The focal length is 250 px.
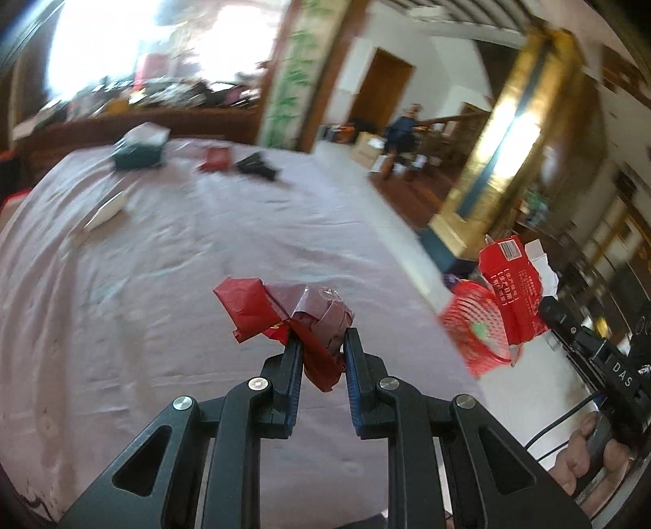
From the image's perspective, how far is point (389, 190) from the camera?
113.11 inches

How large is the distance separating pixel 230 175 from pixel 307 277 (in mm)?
350

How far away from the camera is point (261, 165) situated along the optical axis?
1.893 feet

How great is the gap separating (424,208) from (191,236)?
2.581 meters

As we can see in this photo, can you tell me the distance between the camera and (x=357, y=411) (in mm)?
72

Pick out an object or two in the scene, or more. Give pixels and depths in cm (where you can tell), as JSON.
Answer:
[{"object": "crumpled red wrapper", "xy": [285, 311], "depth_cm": 10.7}, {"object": "pale purple tablecloth", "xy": [163, 285], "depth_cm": 28.6}, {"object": "small red packet", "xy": [216, 157], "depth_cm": 56.4}, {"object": "green tissue box", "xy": [138, 149], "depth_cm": 42.8}, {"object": "white bottle", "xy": [106, 210]}]

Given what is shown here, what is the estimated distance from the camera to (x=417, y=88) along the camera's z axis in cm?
391.8

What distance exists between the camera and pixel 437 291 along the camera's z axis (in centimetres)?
183.8

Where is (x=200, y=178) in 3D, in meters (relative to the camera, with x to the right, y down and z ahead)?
(-0.283, -0.212, 0.497)

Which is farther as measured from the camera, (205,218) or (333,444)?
(205,218)

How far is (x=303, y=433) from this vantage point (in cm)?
21.6

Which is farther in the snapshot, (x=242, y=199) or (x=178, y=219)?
(x=242, y=199)

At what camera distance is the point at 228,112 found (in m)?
0.743

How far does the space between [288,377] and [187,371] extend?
0.682ft

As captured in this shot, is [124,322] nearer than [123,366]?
No

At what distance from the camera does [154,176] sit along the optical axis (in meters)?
0.454

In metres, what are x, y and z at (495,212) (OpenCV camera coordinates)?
(1.376, -0.460, 1.621)

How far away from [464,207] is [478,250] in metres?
0.423
